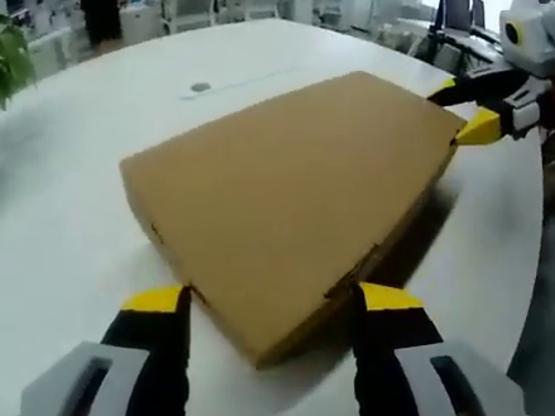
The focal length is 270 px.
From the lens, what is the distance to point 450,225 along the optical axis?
0.821 feet

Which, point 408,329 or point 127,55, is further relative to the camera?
point 127,55

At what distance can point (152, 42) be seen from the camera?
73.3 centimetres

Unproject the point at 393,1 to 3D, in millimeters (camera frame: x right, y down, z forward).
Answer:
(2063, -3438, 3239)

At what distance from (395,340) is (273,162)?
0.385ft

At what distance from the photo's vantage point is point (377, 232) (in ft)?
0.430

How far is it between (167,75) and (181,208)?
1.656ft

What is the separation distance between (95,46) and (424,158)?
110.85 inches

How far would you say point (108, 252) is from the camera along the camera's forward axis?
8.45 inches

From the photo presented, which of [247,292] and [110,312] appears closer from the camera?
[247,292]

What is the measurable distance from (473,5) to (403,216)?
1913mm

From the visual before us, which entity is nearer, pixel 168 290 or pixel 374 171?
pixel 168 290

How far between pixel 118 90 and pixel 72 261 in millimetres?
414

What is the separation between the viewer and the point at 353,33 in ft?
12.776

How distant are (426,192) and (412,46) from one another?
92.83 inches

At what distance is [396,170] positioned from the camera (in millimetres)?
163

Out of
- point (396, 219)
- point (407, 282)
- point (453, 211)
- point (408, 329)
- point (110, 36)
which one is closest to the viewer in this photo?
point (408, 329)

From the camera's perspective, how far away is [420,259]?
0.737 ft

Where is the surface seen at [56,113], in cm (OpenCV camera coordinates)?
(-47.4, -18.1, 39.6)

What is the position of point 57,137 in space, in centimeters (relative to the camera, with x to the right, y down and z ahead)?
(-38.6, -10.7, 33.7)

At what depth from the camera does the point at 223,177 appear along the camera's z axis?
0.147 m

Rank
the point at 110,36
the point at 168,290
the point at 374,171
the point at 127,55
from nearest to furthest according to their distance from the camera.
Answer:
the point at 168,290 < the point at 374,171 < the point at 127,55 < the point at 110,36

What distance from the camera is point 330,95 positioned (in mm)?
223
